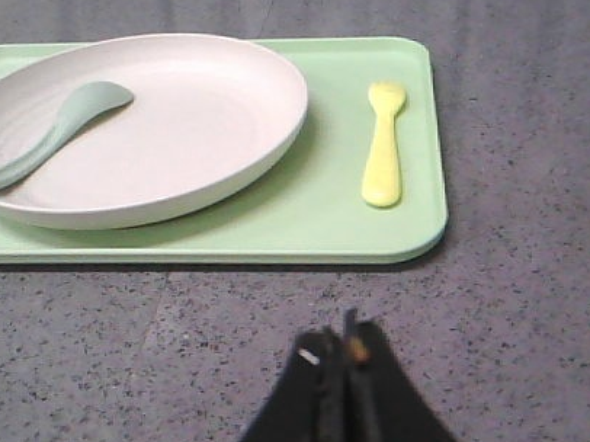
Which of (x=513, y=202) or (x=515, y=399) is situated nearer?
(x=515, y=399)

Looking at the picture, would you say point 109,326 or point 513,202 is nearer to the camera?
point 109,326

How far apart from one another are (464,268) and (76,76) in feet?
1.070

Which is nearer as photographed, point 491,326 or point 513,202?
point 491,326

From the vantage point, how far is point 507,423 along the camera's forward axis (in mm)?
286

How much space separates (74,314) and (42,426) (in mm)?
65

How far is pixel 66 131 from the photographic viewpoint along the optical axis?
47.8 cm

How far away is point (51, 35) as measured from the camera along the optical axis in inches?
25.73

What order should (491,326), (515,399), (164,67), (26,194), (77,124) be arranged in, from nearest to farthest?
(515,399), (491,326), (26,194), (77,124), (164,67)

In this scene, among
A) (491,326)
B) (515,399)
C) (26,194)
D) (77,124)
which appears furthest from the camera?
(77,124)

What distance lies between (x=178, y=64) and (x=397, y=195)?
0.228 meters

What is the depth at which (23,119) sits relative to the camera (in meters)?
0.498

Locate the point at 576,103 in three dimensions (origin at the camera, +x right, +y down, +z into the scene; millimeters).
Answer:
(193, -80, 482)

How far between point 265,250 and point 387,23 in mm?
331

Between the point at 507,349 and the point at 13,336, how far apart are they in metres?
0.229

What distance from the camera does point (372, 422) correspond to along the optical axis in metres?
0.085

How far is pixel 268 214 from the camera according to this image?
16.02 inches

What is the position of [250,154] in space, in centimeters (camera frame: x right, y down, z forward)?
(-2.8, -4.2, 45.8)

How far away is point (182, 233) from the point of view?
1.304 ft

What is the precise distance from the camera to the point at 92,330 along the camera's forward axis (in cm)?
34.8

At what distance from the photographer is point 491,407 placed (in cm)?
29.3

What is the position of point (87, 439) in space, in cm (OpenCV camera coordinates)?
(-8.3, 8.8, 29.9)

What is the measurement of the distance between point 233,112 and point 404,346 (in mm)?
244
